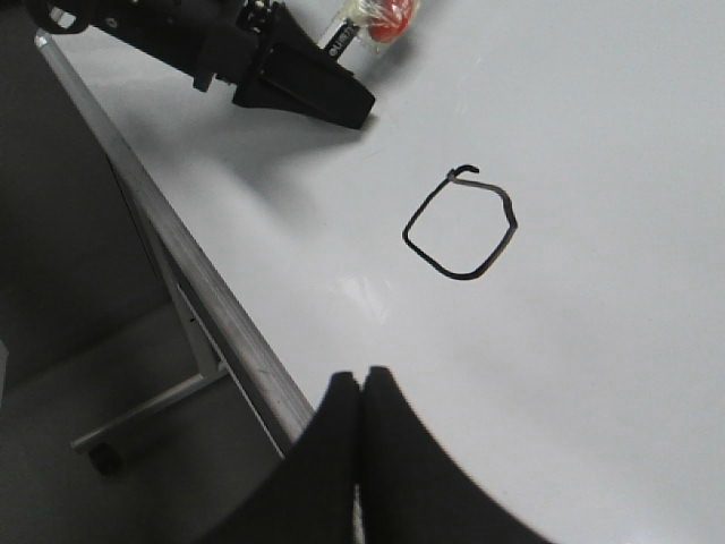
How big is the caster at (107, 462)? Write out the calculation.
Actual span ≈ 7.5 cm
Endpoints: (95, 446), (116, 473)
Span in the image = √((116 - 95)² + (473 - 446)²) = 34 px
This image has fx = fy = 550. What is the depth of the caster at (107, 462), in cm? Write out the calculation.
Distance = focal length × actual span / span in the image = 550 × 7.5 / 34 = 121.3 cm
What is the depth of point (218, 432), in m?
1.242
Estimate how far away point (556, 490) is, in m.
0.236
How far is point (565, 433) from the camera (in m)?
0.239
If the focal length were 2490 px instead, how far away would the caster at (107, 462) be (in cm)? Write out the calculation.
Distance = focal length × actual span / span in the image = 2490 × 7.5 / 34 = 549.3 cm
